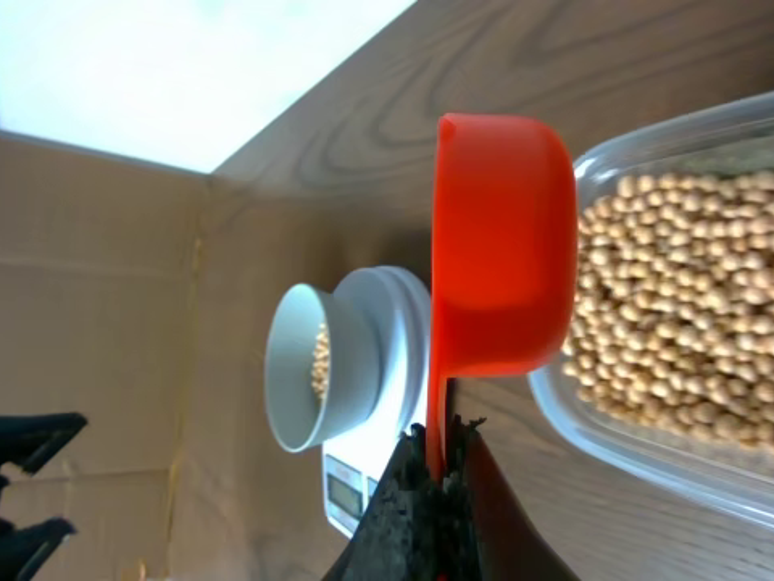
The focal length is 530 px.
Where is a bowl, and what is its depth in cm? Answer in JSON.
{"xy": [357, 360], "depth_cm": 34.8}
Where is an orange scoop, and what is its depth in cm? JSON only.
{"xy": [503, 250], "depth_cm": 10.1}
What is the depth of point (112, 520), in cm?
98.9
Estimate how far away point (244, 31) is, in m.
0.531
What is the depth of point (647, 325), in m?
0.189
